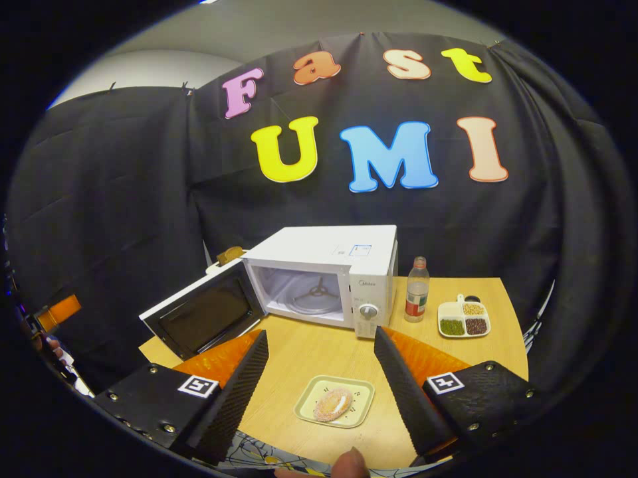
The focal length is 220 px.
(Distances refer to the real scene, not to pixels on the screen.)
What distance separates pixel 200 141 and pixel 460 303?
140.9 cm

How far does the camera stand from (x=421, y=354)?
9.7cm

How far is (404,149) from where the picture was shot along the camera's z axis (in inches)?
23.96

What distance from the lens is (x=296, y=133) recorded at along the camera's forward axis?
2.398ft

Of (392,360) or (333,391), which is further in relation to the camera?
(333,391)

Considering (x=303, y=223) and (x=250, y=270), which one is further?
(x=303, y=223)

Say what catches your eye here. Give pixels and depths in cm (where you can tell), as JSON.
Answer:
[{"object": "white microwave", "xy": [351, 262], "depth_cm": 46.4}, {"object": "bottle", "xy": [417, 291], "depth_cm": 48.5}, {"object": "wooden table", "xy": [304, 358], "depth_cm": 46.2}, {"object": "pale square plate", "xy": [359, 397], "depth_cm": 32.4}, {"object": "glass turntable", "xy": [312, 301]}]

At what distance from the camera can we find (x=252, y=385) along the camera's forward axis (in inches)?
3.72

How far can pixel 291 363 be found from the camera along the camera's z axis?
1.474ft

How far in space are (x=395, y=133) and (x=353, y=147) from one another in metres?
0.157

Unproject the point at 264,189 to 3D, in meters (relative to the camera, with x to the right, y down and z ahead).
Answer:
(-0.236, -0.243, 0.871)

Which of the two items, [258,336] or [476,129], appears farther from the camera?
[476,129]

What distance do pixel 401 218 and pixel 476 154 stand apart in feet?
1.264

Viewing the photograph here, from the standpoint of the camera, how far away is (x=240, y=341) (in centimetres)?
12.1

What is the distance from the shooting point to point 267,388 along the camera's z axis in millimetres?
368

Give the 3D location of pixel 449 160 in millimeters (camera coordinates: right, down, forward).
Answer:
(428, -294, 557)

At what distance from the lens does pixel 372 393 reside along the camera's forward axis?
320 millimetres

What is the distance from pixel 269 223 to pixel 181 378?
887mm
